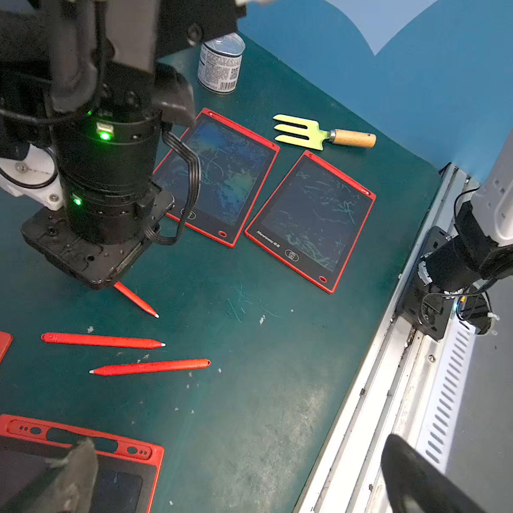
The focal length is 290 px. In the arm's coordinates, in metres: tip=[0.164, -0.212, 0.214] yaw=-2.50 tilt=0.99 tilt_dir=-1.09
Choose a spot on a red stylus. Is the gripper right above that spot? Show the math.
Red stylus: at (182, 364)
Going straight down, the gripper lands at: (187, 447)
Offset right in the picture ≈ -0.012 m
Offset up in the picture ≈ 0.070 m
Picture right, in the arm's axes = (cos(yaw), sin(yaw)) = (cos(-2.50), sin(-2.50)) = (-0.801, -0.598)
Picture up, in the arm's axes = (-sin(yaw), cos(yaw)) = (0.598, -0.801)
Move = offset right * picture right + offset up * picture up = -0.012 * (-0.801, -0.598) + 0.070 * (0.598, -0.801) = (0.051, -0.049) m
Target = tip + move = (0.164, -0.212) + (0.051, -0.049) = (0.215, -0.261) m
Distance to move = sqrt(0.051^2 + (-0.049)^2) = 0.071 m
Lined up (within 0.02 m)? 0.071 >= 0.02, so no
